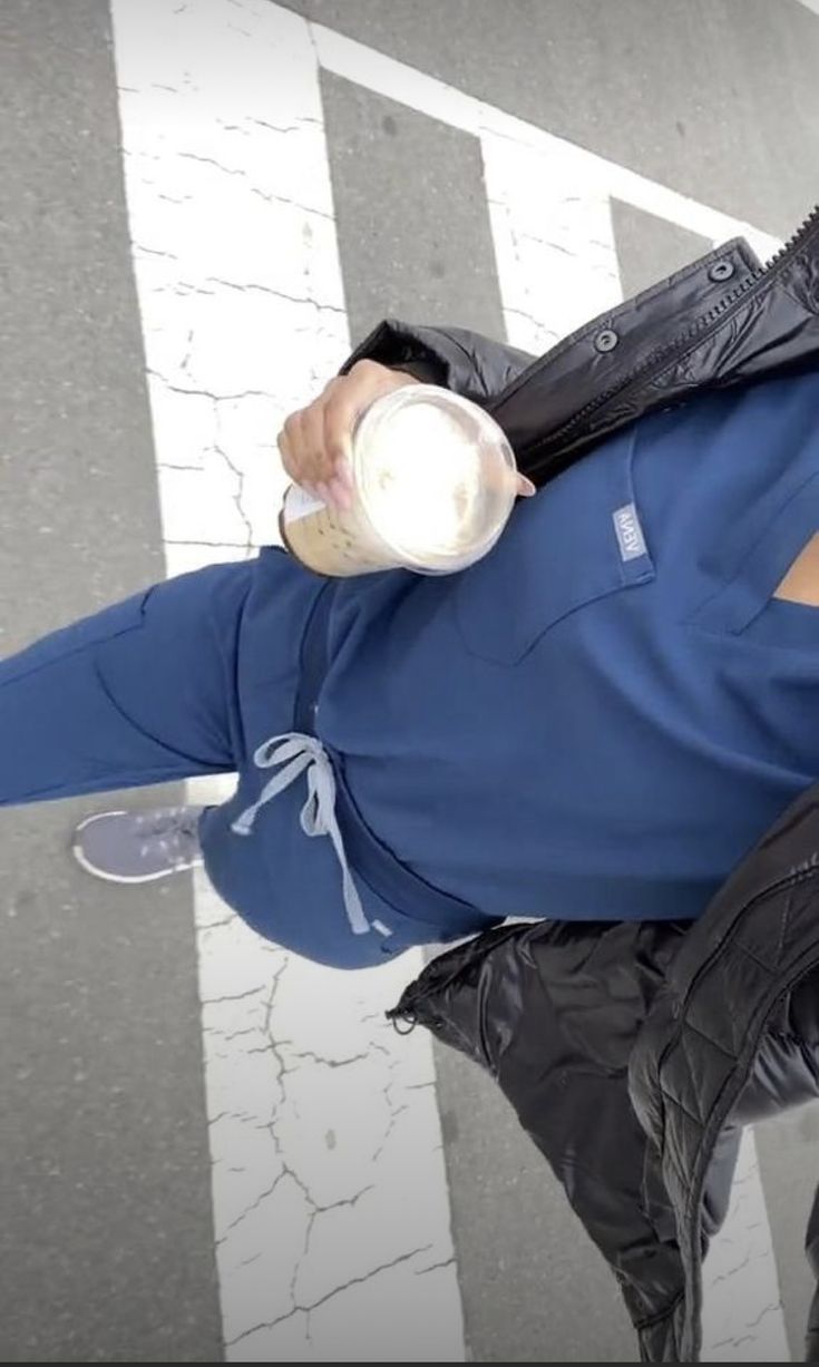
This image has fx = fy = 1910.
point (616, 898) camera distance (centimeters)	95.2
the clear plastic cup located at (410, 491) depth from viewpoint (centimeters)	91.5
point (174, 598) camera range (centimeters)	107.4
depth reading for the chest pocket located at (557, 558) (centimeters)	92.0
point (623, 879) z-depth (centimeters)	93.9
